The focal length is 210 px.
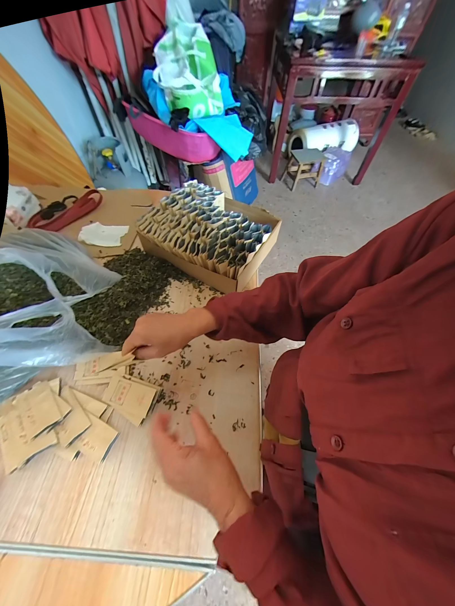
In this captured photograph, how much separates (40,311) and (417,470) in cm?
61.1

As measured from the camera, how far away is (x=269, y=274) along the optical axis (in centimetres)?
159.7

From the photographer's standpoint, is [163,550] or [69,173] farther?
[69,173]

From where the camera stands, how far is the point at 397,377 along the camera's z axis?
6.55 inches

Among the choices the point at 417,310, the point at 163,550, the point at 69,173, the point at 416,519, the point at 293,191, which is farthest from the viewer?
the point at 293,191

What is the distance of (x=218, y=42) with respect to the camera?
1832mm

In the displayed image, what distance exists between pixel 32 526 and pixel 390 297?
1.935ft

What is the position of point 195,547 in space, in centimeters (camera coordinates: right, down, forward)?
(-4.8, 37.1, 32.5)

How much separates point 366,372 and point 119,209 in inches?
33.85

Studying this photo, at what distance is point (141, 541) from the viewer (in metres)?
0.33

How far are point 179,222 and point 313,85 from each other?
212.5 cm

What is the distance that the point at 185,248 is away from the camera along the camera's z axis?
527mm

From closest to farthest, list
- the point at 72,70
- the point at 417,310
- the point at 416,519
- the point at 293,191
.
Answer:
the point at 416,519
the point at 417,310
the point at 72,70
the point at 293,191

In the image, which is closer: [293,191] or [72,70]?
[72,70]

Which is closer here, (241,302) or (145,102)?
(241,302)

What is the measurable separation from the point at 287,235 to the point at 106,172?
1366 millimetres

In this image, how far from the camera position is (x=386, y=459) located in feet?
0.51

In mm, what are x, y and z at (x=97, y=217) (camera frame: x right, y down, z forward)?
(-449, -296, 743)

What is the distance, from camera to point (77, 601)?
30.5 cm

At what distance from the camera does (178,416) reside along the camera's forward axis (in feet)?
1.38

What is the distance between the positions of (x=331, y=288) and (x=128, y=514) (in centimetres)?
46.9

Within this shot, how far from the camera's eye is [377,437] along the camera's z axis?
0.540 ft

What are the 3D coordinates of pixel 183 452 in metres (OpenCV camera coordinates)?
(-0.052, 0.176, 0.252)
